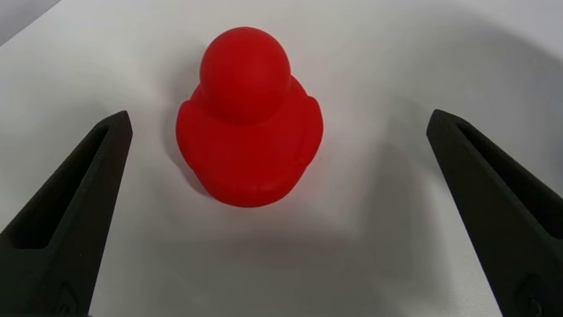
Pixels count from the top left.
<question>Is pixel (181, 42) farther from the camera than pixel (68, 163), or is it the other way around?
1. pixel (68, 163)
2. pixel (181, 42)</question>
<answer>2</answer>
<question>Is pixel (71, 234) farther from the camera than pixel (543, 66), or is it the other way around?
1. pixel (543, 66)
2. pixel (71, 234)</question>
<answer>1</answer>
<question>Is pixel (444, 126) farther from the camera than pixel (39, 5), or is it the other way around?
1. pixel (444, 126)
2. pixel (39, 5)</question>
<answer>2</answer>
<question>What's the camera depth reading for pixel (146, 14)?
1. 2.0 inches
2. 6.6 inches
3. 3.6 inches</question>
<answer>2</answer>
